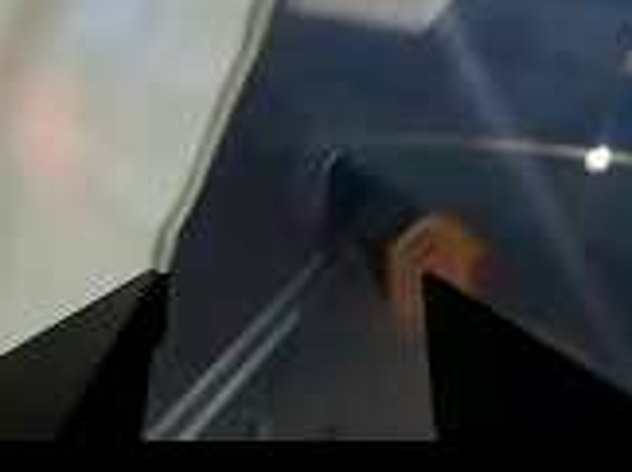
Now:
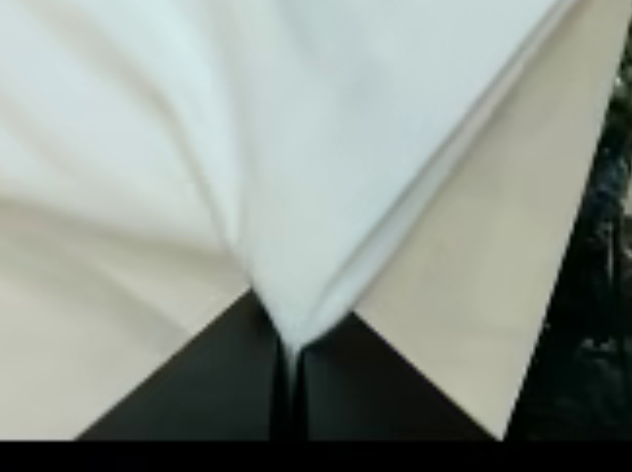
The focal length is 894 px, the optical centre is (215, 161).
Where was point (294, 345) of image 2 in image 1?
moved
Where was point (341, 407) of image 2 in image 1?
on the gripper
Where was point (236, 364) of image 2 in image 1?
on the gripper
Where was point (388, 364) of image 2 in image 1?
on the gripper
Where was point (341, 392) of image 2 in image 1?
on the gripper
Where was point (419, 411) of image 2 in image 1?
on the gripper
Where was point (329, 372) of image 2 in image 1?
on the gripper
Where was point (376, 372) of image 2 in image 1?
on the gripper
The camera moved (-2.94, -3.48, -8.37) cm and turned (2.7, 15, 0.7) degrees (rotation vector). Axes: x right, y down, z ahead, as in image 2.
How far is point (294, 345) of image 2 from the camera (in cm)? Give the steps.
In image 1: it moved, so can't triangulate
Depth ≈ 14.4 cm
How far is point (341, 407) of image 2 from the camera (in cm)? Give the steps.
In image 1: it moves with the camera, so can't triangulate
Depth ≈ 11.2 cm
